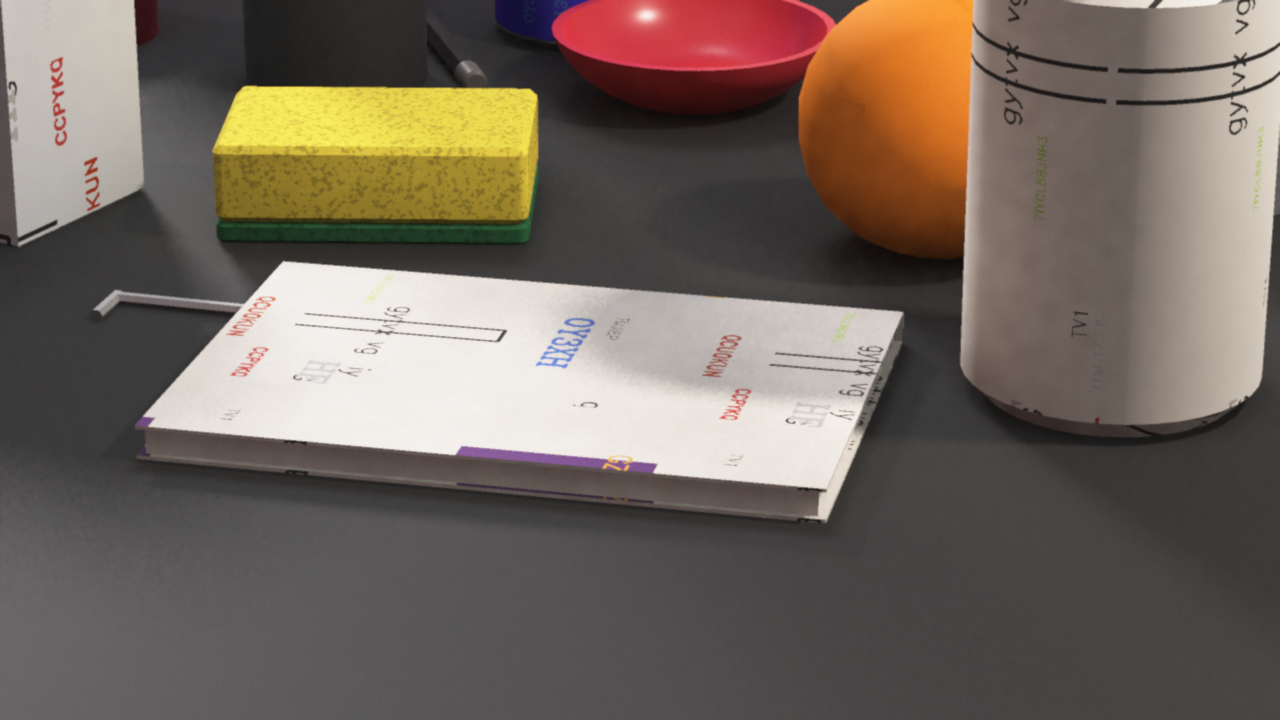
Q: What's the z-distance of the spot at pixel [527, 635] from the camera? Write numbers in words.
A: Eighty centimetres
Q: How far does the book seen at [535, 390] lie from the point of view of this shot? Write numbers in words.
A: Ninety-one centimetres
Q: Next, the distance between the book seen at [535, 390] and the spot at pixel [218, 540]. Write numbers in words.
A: Ten centimetres
